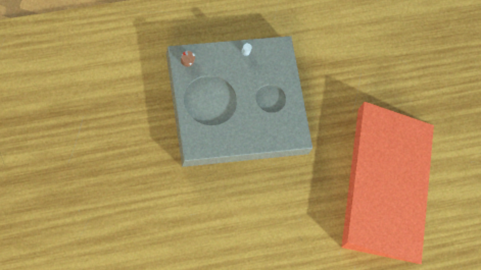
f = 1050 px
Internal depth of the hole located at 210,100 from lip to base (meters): 0.003
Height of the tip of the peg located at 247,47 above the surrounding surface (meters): 0.008
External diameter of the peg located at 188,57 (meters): 0.009
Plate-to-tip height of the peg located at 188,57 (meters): 0.006
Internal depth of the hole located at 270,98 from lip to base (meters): 0.003
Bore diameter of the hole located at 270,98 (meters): 0.021
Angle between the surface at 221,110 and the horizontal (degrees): 0
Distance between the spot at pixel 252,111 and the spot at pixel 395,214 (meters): 0.118
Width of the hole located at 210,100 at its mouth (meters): 0.037
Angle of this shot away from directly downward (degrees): 20
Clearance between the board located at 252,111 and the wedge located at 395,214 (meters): 0.031
